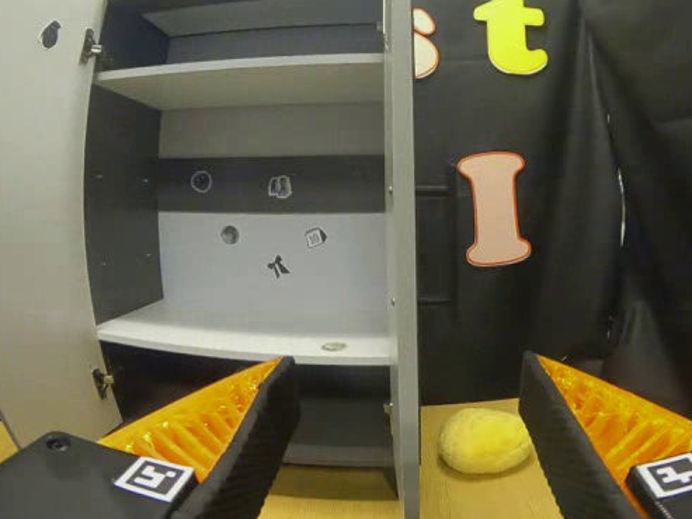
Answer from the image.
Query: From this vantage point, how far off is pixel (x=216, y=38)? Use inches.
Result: ~28.6 in.
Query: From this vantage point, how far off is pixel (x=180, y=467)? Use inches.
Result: ~3.3 in.
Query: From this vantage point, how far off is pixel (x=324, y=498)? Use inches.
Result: ~25.1 in.
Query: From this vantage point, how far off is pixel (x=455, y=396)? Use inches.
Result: ~42.0 in.
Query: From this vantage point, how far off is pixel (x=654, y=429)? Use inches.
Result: ~3.4 in.
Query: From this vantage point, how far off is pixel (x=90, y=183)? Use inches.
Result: ~22.6 in.
